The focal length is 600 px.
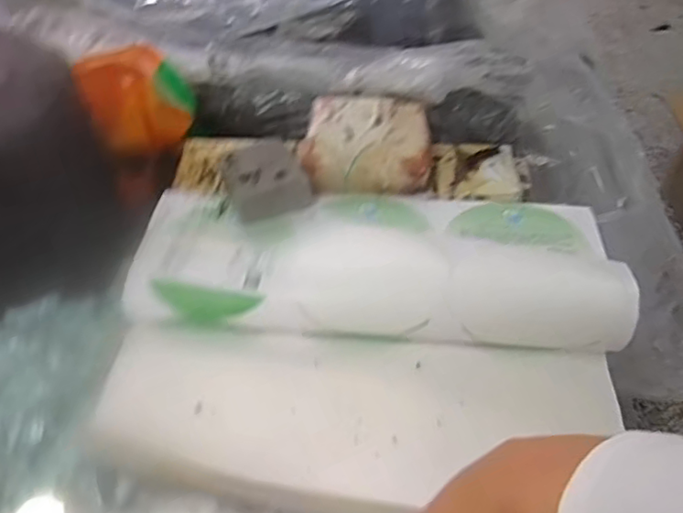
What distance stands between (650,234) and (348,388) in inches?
22.75

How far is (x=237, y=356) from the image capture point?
58.9cm

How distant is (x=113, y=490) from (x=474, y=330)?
0.358 meters

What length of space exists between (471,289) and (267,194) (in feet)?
0.768

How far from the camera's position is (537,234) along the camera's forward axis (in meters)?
0.655

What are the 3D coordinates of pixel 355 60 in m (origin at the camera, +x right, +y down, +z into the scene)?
(0.019, -0.260, 0.800)

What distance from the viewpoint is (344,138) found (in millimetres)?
694

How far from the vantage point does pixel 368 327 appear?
0.581m

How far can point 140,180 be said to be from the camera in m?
0.809

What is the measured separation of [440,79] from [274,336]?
1.218 ft

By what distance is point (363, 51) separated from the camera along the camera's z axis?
2.635 ft

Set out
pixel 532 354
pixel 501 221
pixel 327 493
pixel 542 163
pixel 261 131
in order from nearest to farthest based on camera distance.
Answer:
pixel 327 493 → pixel 532 354 → pixel 501 221 → pixel 261 131 → pixel 542 163

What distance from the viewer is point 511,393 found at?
57.4cm

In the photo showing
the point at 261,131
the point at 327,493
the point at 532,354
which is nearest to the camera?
the point at 327,493

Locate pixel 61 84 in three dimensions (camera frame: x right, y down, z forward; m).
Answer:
(-0.258, -0.158, 0.557)

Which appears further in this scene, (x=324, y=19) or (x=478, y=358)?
(x=324, y=19)

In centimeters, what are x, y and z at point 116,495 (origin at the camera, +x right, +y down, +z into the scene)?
(-19.6, 20.8, 52.7)

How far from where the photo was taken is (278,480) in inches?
21.07

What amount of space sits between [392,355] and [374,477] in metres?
0.111

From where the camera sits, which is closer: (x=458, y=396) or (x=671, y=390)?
(x=458, y=396)

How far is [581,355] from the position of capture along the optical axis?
0.576m

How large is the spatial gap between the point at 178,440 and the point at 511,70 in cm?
58.3

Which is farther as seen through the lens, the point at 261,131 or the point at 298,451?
the point at 261,131
